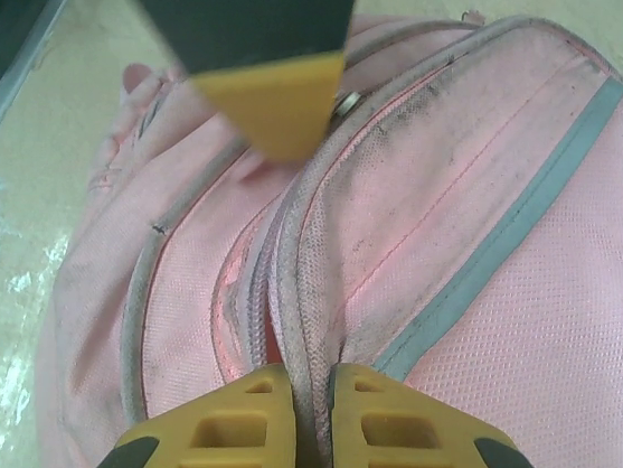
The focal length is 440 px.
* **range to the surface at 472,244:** 128 mm
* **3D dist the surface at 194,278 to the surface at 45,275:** 118 mm
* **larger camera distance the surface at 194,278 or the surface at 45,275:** the surface at 45,275
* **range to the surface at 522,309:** 132 mm
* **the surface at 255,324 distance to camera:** 93 mm
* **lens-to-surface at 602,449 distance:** 135 mm
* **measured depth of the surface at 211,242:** 127 mm
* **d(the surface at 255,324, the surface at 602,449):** 120 mm
